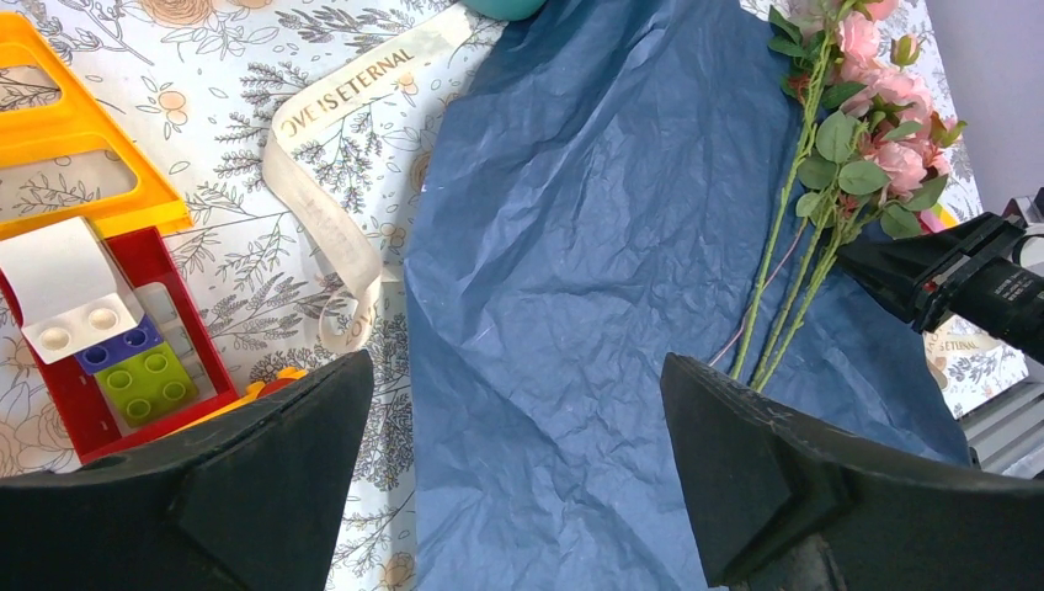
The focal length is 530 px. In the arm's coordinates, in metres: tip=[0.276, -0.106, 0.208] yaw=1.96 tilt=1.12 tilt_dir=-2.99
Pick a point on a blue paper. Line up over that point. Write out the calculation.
Blue paper: at (618, 136)
Going straight down, the gripper lands at: (381, 387)
Error right in the image ≈ 0.155 m
Error up in the image ≈ 0.185 m
Image right, in the arm's axes = (cos(yaw), sin(yaw)) = (cos(1.96), sin(1.96)) = (-0.379, 0.925)
Image up, in the arm's axes = (-sin(yaw), cos(yaw)) = (-0.925, -0.379)
Move = error right * image right + error up * image up = 0.155 * (-0.379, 0.925) + 0.185 * (-0.925, -0.379) = (-0.230, 0.073) m
Target = tip + move = (0.276, -0.106) + (-0.230, 0.073) = (0.046, -0.033) m
Length of the move = sqrt((-0.230)^2 + 0.073^2) = 0.241 m
Lined up to begin with (within 0.02 m)? 0.241 >= 0.02, so no
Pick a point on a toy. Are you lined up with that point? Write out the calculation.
Toy: at (67, 128)
Going straight down, the gripper lands at: (381, 387)
Error right in the image ≈ -0.164 m
Error up in the image ≈ 0.122 m
Image right, in the arm's axes = (cos(yaw), sin(yaw)) = (cos(1.96), sin(1.96)) = (-0.379, 0.925)
Image up, in the arm's axes = (-sin(yaw), cos(yaw)) = (-0.925, -0.379)
Move = error right * image right + error up * image up = -0.164 * (-0.379, 0.925) + 0.122 * (-0.925, -0.379) = (-0.051, -0.198) m
Target = tip + move = (0.276, -0.106) + (-0.051, -0.198) = (0.225, -0.304) m
Length of the move = sqrt((-0.051)^2 + (-0.198)^2) = 0.204 m
Lined up (within 0.02 m)? 0.204 >= 0.02, so no
